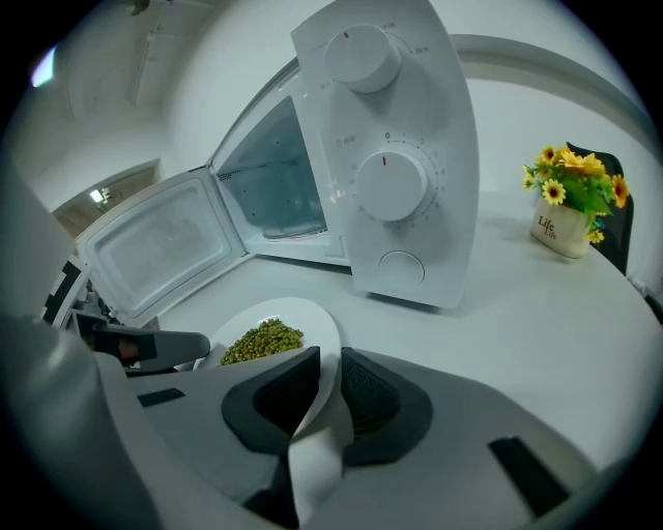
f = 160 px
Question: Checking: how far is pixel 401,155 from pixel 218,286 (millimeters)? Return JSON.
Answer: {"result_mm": 380}

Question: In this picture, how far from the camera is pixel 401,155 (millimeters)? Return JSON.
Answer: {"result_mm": 61}

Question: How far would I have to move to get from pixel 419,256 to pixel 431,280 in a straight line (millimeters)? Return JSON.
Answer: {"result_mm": 22}

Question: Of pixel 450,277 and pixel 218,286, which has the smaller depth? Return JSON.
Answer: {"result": "pixel 450,277"}

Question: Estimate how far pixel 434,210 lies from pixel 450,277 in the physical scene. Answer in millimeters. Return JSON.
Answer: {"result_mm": 49}

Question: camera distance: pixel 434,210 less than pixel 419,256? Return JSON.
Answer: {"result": true}

